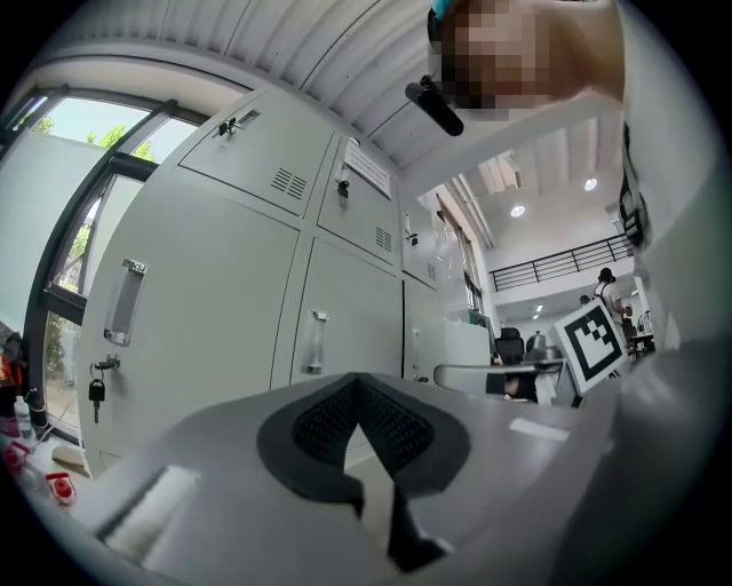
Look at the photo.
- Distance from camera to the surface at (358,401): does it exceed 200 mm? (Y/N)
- N.
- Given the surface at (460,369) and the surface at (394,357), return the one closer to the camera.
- The surface at (460,369).
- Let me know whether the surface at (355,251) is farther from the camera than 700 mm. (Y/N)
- N.
